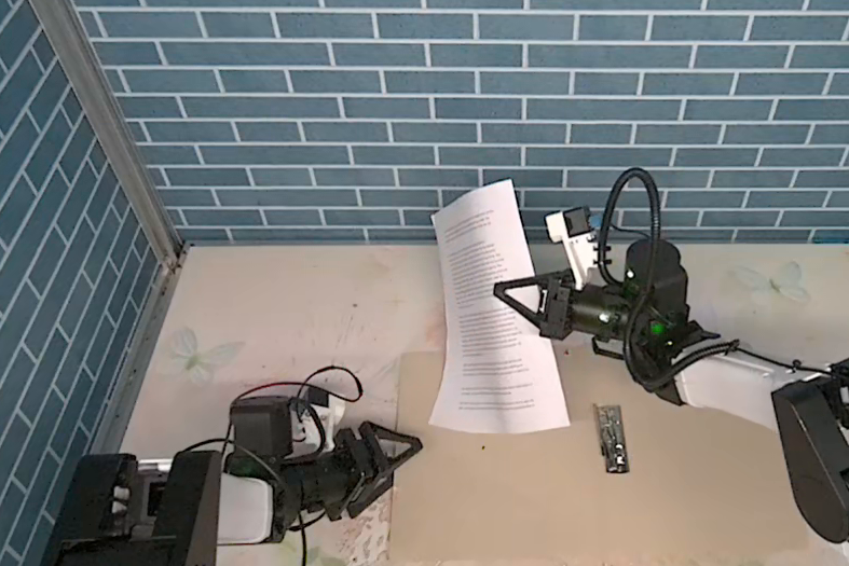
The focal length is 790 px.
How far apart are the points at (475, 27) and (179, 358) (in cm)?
60.3
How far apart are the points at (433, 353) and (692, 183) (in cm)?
46.3
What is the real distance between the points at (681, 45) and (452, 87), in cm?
30.3
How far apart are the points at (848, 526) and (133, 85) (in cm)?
101.0
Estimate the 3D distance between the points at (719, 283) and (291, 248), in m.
0.673
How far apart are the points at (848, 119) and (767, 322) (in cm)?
30.5
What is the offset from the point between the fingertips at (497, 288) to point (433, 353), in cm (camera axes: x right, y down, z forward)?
-9.5, 8.5, 16.4
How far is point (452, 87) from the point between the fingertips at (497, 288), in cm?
30.3
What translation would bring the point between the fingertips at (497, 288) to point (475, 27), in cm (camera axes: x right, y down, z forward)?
-3.0, -33.1, 5.4
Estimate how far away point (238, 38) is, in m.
1.008
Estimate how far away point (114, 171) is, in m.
1.130
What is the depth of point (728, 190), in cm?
119.6
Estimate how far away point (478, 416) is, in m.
1.016
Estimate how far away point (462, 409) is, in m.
1.043
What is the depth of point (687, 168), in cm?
116.9
